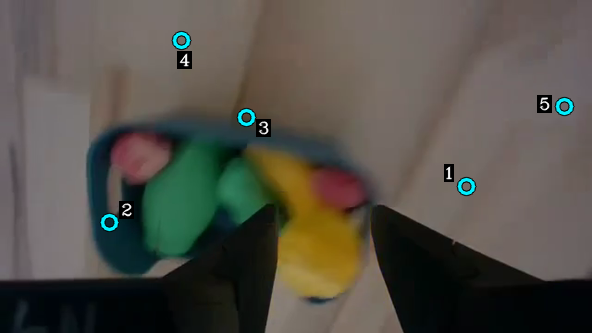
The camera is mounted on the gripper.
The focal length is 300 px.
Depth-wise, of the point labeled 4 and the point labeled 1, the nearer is the point labeled 4.
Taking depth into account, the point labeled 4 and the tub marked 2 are 11.7 cm apart.
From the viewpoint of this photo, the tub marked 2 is 17.3 cm away.
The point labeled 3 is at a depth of 20.4 cm.
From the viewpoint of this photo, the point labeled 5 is 20.4 cm away.
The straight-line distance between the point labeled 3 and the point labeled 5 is 21.9 cm.
